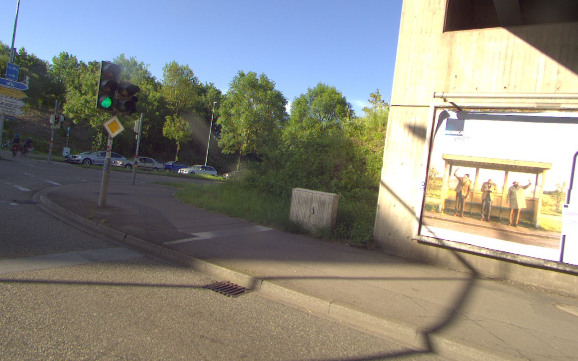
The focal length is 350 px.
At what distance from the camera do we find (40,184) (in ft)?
41.5

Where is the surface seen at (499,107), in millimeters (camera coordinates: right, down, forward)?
(3915, -1299, 6684)

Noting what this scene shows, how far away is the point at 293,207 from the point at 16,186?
367 inches

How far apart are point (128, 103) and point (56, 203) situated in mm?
2879

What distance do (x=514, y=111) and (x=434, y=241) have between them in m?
2.73

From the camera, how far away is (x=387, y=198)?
25.3 ft

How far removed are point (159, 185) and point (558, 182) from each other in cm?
1783

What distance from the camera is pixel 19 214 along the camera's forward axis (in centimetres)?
713

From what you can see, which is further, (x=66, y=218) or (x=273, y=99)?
(x=273, y=99)

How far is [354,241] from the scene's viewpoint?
7.97 m

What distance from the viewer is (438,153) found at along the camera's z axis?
715 centimetres

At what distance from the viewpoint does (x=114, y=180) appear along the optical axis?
19.0 m

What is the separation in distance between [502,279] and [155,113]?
54870mm

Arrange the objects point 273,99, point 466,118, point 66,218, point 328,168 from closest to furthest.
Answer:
point 466,118
point 66,218
point 328,168
point 273,99

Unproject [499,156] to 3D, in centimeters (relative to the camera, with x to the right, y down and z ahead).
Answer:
(389, -44, 665)

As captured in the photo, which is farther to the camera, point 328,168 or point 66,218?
point 328,168

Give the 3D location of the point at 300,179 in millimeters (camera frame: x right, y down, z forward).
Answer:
(395, -39, 11929)

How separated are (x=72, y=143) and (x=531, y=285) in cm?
5104

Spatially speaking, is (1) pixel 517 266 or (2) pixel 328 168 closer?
(1) pixel 517 266

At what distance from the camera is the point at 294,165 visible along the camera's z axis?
14053mm

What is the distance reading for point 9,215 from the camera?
6.93 metres

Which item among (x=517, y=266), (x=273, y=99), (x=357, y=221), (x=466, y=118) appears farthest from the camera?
(x=273, y=99)

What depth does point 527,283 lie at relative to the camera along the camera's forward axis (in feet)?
21.1
